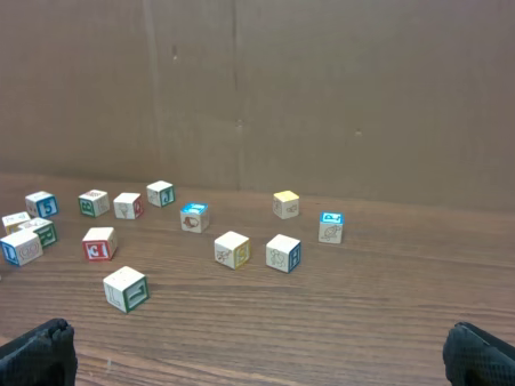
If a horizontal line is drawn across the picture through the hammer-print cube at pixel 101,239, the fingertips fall below it.
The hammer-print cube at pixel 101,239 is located 402 mm from the end effector's fingertips.
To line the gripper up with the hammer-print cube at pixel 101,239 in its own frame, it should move 203 mm to the left and 151 mm down.
